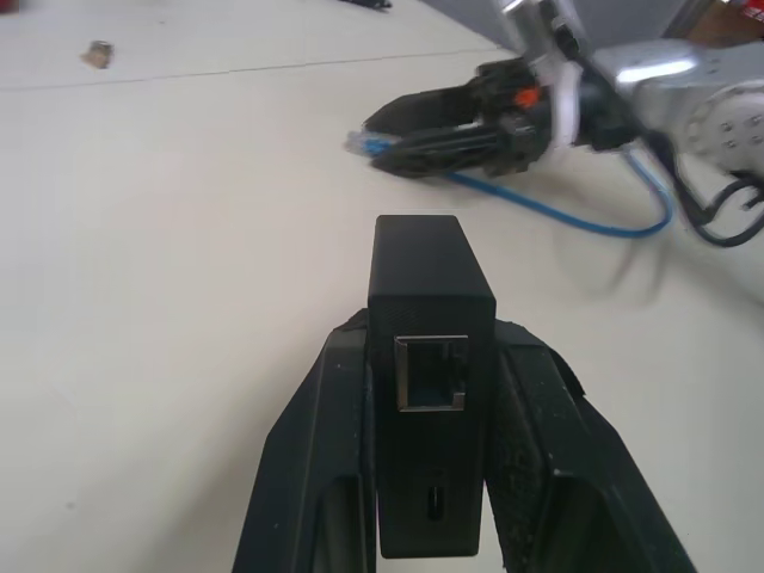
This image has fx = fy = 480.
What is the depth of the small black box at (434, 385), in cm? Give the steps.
Actual span ~ 1.8 cm
Edges: (373, 387), (490, 385)
Span in the image = sqrt((490 - 373)**2 + (387 - 385)**2) = 117 px
Distance = focal length * actual span / span in the image = 480 * 1.8 / 117 = 7.4 cm
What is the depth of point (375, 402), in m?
0.074
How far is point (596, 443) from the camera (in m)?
0.062
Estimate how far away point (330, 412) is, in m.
0.065
